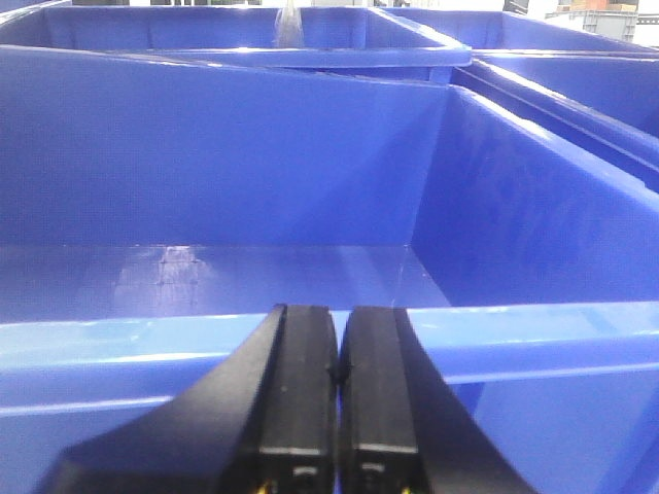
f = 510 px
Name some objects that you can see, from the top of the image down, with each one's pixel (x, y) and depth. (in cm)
1. blue plastic bin: [486, 31]; 102.3 cm
2. blue plastic bin: [344, 40]; 79.3 cm
3. blue plastic bin: [609, 107]; 62.9 cm
4. blue plastic bin: [150, 206]; 45.7 cm

